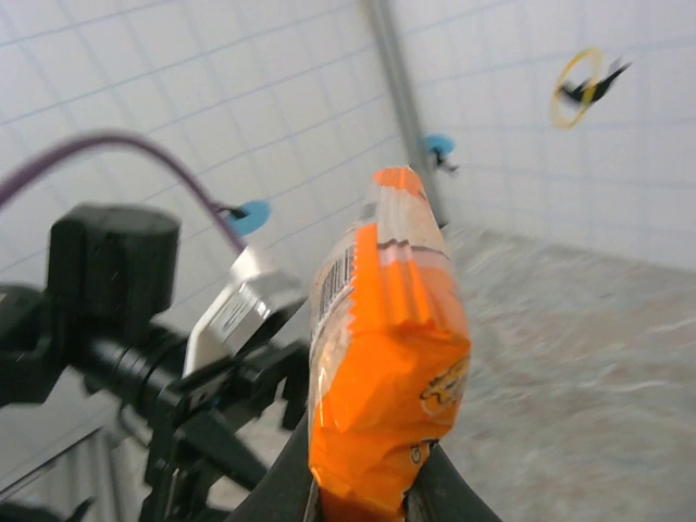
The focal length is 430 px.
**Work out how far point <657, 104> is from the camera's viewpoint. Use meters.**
0.507 m

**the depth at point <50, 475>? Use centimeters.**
60.4 cm

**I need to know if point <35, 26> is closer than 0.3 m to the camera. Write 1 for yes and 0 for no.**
0

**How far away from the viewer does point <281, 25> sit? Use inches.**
26.8 in

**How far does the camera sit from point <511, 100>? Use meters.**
0.661 m

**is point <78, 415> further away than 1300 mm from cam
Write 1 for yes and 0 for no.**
0

